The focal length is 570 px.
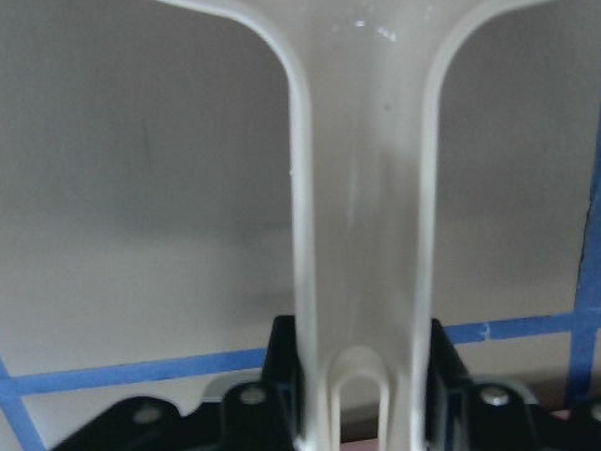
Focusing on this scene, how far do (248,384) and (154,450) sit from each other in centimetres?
2.2

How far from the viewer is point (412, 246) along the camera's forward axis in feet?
0.48

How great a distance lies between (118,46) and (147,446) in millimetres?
116

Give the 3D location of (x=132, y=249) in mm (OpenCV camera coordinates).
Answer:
(-57, 8, 195)

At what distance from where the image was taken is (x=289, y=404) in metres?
0.12

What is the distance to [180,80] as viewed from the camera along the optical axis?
17.1 cm

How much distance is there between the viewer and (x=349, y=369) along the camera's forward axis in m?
0.15

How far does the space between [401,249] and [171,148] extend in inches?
3.15

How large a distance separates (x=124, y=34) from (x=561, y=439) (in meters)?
0.15

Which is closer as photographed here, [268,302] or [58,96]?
[58,96]

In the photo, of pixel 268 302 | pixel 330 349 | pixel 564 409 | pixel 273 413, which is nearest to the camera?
pixel 273 413

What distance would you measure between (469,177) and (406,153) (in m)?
0.05

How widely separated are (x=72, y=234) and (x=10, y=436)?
0.310 ft

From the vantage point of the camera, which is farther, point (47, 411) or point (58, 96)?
point (47, 411)

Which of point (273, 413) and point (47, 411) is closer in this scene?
point (273, 413)

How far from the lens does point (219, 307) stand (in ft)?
0.67

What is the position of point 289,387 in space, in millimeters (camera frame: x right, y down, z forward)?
(-2, 34, 120)

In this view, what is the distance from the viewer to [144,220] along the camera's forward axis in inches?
7.52

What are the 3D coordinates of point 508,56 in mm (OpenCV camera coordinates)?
(62, -51, 170)

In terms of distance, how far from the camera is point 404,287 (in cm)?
14.7

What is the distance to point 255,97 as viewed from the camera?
0.17m

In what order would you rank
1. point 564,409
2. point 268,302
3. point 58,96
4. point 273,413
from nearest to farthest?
point 273,413
point 58,96
point 268,302
point 564,409

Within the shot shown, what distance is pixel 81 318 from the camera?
0.21 m
